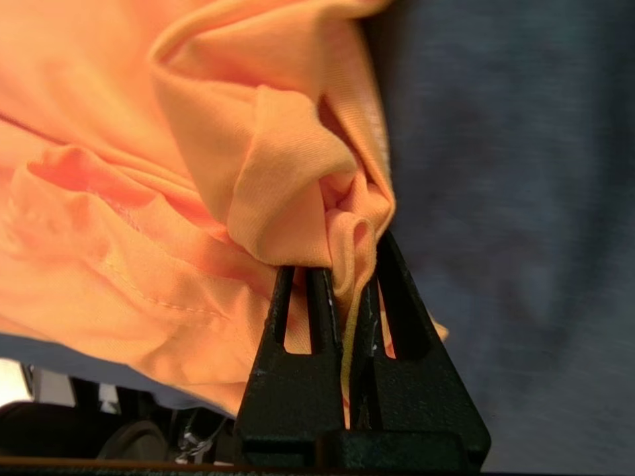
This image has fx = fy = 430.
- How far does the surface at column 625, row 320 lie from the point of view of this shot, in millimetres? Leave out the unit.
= 119
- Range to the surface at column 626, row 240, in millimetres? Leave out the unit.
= 112
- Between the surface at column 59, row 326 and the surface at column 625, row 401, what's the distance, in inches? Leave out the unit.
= 7.9
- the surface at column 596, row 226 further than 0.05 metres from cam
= yes
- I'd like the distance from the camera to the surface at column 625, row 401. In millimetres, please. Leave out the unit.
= 129
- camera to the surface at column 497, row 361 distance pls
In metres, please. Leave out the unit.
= 0.132
